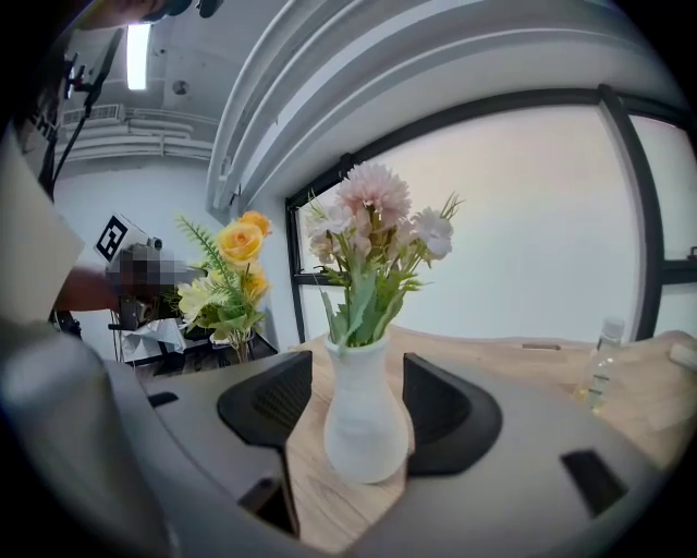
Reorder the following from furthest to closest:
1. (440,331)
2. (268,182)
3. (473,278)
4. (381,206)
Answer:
(268,182) > (440,331) > (473,278) > (381,206)

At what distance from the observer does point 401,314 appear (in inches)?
40.87

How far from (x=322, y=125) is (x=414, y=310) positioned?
4.230ft

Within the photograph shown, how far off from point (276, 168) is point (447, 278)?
166.1 cm

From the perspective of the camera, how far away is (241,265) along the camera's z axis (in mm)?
132

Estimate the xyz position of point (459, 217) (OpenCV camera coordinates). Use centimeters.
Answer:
(55.2, -30.1, 72.3)

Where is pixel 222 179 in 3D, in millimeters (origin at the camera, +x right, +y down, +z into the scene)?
(-1476, -1125, 1453)

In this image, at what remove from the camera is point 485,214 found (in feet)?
2.07

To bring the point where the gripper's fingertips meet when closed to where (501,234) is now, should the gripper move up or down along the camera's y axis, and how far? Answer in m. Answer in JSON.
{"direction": "up", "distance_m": 0.247}

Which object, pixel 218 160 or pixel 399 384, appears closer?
pixel 399 384

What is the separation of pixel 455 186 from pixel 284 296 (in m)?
1.75

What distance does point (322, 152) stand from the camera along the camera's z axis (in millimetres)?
977

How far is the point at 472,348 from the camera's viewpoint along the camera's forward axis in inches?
15.65

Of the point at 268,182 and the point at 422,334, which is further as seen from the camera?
the point at 268,182

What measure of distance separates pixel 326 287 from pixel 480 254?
1177 millimetres

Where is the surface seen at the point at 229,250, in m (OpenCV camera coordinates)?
(-0.106, -0.023, 0.124)

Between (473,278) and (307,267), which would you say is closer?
(473,278)

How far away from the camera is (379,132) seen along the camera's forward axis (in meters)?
0.81

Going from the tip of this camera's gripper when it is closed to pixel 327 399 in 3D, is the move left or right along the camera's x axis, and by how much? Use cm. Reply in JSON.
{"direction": "left", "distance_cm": 4.0}

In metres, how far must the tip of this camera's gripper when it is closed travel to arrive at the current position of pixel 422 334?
0.54

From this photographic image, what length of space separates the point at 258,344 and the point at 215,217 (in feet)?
6.48

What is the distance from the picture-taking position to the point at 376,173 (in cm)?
11.0

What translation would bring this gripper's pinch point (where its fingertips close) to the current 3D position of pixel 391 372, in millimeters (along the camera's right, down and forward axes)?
(106, 179, 254)

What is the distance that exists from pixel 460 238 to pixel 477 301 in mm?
333

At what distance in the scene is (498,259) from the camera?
0.62m

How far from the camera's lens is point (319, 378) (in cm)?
35.6

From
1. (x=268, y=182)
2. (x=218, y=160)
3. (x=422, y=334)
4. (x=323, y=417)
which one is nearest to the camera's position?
(x=323, y=417)
